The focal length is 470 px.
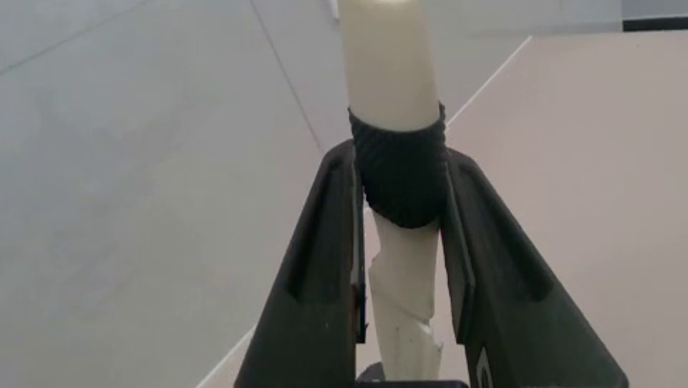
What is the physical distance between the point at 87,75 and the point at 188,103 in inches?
3.93

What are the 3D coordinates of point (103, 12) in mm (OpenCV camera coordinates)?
(-223, -169, 436)

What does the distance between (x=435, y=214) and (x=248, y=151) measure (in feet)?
1.61

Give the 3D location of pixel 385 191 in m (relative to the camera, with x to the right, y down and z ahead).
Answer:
(0.009, -0.001, 0.100)

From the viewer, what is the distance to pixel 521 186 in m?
0.67

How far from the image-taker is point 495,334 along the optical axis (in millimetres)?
70

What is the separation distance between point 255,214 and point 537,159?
0.43m

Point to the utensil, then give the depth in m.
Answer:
(388,36), 0.083 m

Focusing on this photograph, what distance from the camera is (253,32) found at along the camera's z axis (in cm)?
54.6

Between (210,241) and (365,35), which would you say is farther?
(210,241)

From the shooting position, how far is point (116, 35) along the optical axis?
1.468 ft

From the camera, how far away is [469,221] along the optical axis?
3.51 inches

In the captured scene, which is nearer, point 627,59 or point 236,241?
point 236,241

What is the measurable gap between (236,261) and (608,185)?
50.2 cm

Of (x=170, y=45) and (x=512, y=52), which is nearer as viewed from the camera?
(x=170, y=45)

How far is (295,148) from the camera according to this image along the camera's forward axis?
623 millimetres

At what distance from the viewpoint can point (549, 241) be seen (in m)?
0.57

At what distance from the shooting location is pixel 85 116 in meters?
0.44
